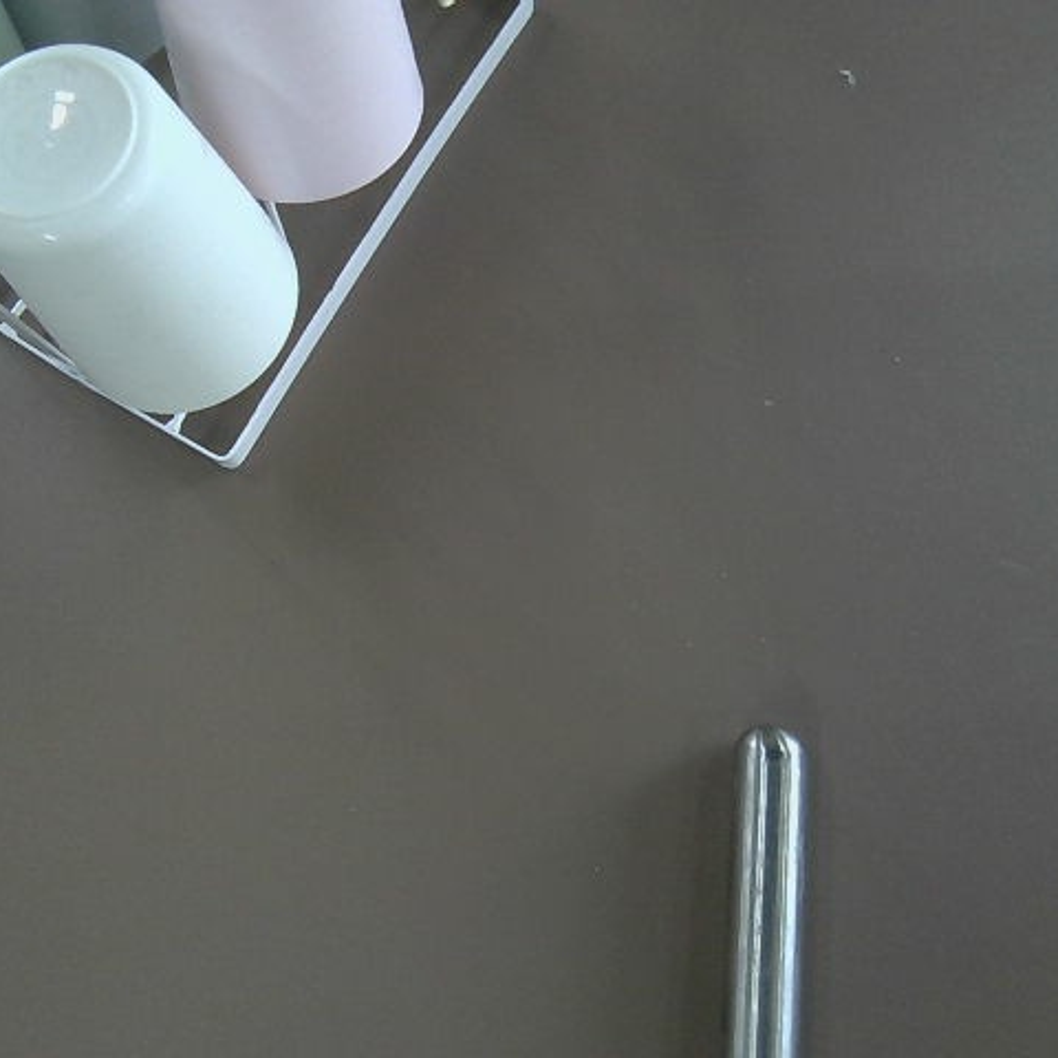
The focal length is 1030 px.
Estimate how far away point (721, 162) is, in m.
0.401
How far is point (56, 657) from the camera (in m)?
0.383
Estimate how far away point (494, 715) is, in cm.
37.2
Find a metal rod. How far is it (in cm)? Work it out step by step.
Position in the image: (768, 887)
Edges: (735, 892), (801, 894)
Size in the image = sqrt((801 - 735)^2 + (894 - 892)^2) = 66 px
Actual size ≈ 2.1 cm
Depth = focal length * actual size / size in the image = 1030 * 2.1 / 66 = 32.8 cm
